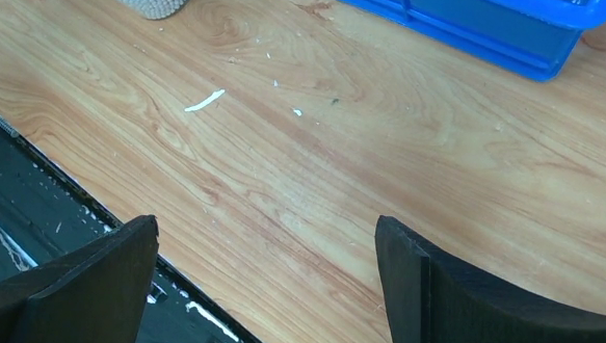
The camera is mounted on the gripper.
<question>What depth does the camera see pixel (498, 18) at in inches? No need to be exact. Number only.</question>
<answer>8</answer>
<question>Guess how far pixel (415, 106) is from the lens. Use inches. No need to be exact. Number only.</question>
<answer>11</answer>
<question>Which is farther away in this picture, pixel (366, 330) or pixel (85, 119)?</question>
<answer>pixel (85, 119)</answer>
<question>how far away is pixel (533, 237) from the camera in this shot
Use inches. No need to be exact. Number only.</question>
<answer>10</answer>
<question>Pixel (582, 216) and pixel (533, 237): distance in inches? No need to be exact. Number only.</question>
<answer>1</answer>
